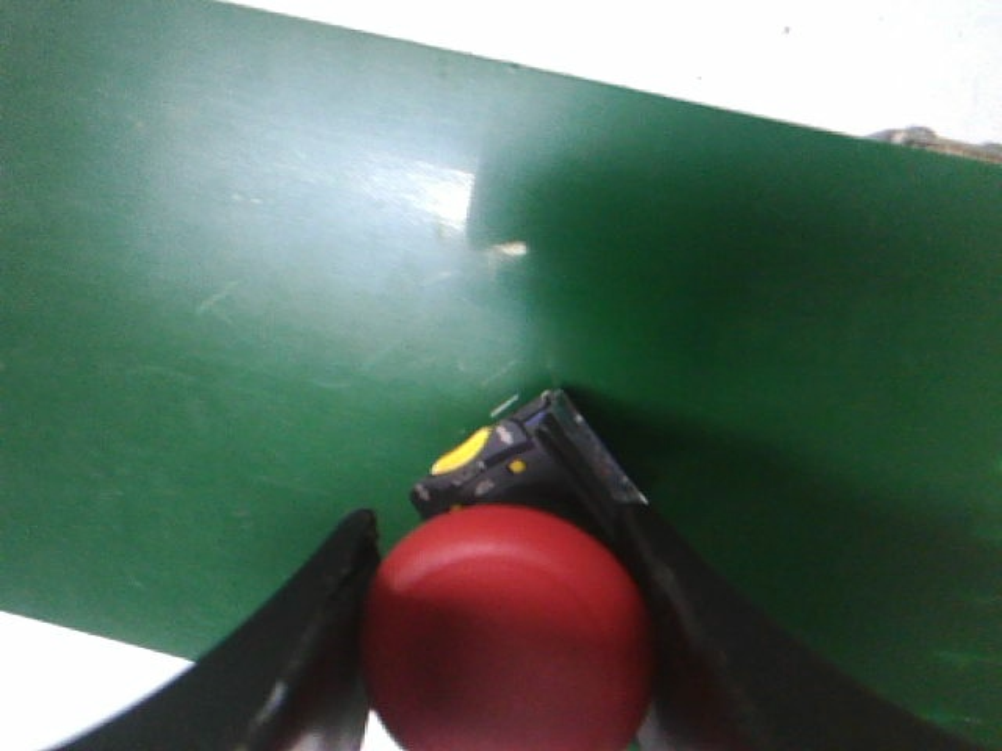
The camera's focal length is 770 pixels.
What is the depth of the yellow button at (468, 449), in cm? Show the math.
Actual size ≈ 1.2 cm
Opposite edges: (432, 475), (491, 433)
Apparent size = √((491 − 432)² + (475 − 433)²) = 72 px
Distance = focal length × actual size ÷ apparent size = 770 × 1.2 ÷ 72 = 12.8 cm
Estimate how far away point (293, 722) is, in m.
0.07
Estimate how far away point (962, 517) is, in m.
0.17
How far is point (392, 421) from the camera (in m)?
0.17
